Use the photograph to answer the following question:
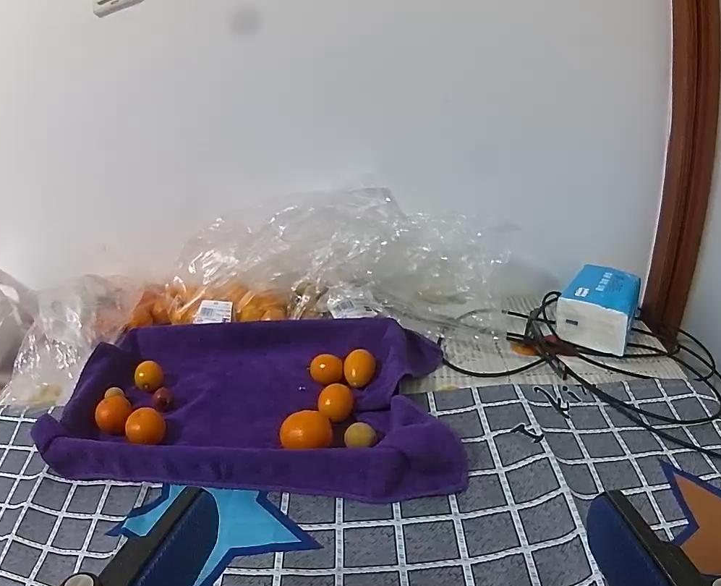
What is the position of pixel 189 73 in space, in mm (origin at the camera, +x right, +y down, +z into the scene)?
(-238, -311, 535)

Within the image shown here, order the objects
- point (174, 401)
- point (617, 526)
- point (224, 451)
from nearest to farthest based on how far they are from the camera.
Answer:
1. point (617, 526)
2. point (224, 451)
3. point (174, 401)

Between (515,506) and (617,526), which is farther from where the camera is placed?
(515,506)

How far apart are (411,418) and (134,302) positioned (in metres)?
0.413

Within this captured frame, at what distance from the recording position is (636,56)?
471 mm

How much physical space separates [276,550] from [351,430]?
0.115 meters

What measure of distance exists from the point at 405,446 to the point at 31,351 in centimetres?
49.3

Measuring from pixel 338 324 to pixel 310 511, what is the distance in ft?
0.734

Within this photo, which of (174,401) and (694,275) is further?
(694,275)

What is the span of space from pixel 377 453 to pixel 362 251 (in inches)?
11.87

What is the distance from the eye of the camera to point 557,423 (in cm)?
36.0

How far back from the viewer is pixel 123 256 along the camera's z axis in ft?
2.124

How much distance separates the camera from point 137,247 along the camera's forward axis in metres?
0.640

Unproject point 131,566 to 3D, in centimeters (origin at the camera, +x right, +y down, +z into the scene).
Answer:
(-4.6, 4.9, 6.5)

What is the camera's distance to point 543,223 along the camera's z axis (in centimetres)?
58.4

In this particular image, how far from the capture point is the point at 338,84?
536 mm

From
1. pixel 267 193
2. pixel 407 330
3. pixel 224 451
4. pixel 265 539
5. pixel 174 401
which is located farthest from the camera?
pixel 267 193

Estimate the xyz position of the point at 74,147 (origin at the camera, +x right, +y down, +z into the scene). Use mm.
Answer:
(-453, -248, 579)

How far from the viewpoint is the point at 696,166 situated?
46.7cm

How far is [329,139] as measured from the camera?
56.6cm

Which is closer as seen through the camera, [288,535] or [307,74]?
[288,535]

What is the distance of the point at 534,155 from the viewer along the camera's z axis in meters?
0.549

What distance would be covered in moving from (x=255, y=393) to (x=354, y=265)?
0.674 ft
